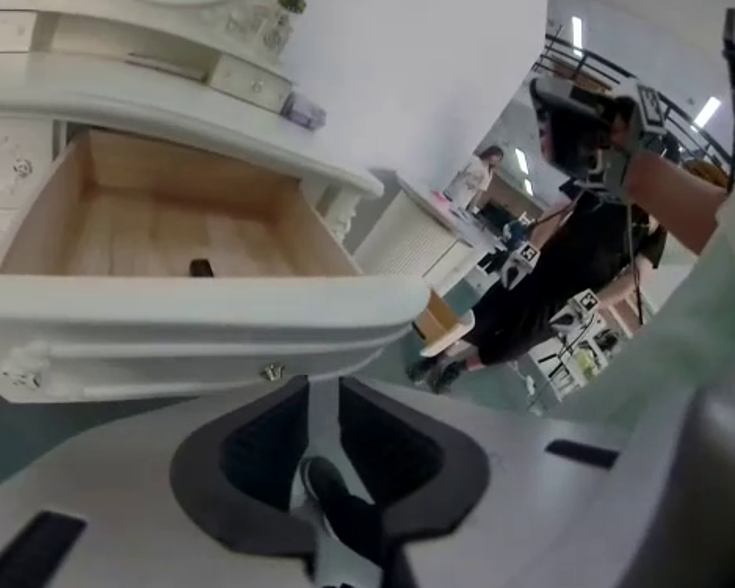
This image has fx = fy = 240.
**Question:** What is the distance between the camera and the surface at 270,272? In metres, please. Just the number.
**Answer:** 0.294

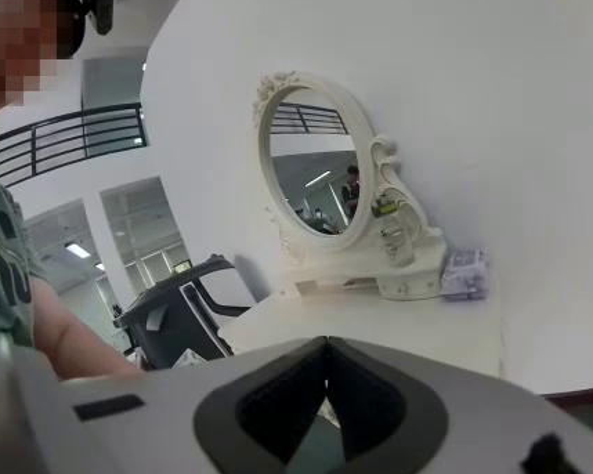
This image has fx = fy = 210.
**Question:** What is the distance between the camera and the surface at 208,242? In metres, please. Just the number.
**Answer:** 1.845

